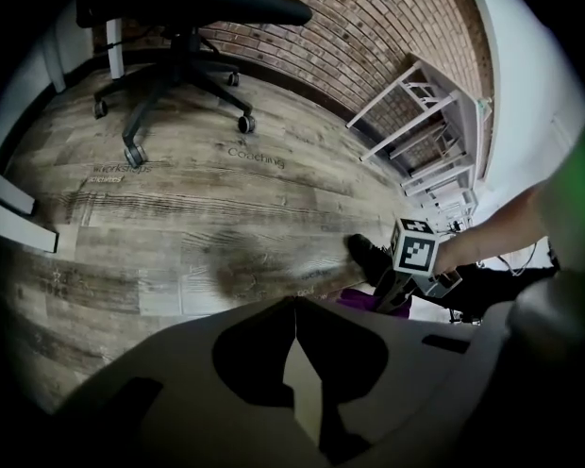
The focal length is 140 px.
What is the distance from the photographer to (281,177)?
47.9cm

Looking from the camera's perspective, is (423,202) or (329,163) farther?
(423,202)

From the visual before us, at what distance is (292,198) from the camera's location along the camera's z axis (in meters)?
0.479

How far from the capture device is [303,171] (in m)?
0.539

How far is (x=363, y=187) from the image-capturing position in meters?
0.748

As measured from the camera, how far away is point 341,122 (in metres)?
0.882

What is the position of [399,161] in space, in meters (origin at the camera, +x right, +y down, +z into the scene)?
(1.302, -0.868, 1.376)

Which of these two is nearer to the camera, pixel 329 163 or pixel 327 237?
pixel 327 237

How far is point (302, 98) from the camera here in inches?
28.69

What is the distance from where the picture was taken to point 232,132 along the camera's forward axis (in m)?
0.428

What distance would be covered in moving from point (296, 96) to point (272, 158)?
66.2 centimetres

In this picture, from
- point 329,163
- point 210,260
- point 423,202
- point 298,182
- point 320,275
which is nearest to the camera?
point 210,260

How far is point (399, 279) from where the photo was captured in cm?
21.5

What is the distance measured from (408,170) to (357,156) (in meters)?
1.376

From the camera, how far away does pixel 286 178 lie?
0.490 metres

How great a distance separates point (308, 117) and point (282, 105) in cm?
16.3

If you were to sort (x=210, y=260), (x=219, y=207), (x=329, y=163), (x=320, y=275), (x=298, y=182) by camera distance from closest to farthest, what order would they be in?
(x=210, y=260)
(x=219, y=207)
(x=320, y=275)
(x=298, y=182)
(x=329, y=163)

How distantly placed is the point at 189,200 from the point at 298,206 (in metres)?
0.333

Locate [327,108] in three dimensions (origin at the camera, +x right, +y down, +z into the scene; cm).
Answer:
(26.1, -92.4, 83.1)

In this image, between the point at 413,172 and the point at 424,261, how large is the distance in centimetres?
220.9

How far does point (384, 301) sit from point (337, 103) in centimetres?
122.1

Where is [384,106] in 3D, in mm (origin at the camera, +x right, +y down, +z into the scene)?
(728, -1005, 768)

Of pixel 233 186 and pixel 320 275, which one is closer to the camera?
pixel 233 186
